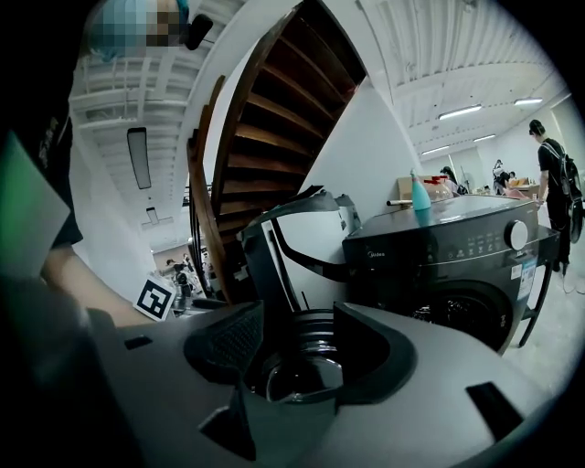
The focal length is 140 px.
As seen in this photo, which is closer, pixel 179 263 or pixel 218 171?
pixel 218 171

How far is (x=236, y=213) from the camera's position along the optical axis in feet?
5.324

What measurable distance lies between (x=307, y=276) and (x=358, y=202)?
1.332 m

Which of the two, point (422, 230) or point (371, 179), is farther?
point (371, 179)

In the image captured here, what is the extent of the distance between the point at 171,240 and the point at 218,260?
3.731 m

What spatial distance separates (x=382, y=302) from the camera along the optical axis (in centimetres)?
36.2

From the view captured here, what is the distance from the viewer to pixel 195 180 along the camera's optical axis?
1.265 meters

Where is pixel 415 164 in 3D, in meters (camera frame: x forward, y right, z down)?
(1.179, 1.375, -0.810)

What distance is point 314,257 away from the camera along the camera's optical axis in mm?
673

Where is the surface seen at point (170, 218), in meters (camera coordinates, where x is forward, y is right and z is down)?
(3.079, -3.489, -0.469)

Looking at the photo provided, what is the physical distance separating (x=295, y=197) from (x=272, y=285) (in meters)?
0.555

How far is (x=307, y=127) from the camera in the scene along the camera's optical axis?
1.304 metres

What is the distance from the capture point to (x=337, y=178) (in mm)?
1684

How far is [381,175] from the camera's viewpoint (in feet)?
4.594

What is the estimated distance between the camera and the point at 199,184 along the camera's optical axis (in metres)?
1.287

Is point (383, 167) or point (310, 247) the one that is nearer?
point (310, 247)

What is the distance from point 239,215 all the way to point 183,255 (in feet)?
11.622

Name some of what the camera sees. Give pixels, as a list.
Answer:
- machine [456,257]
- door [462,312]
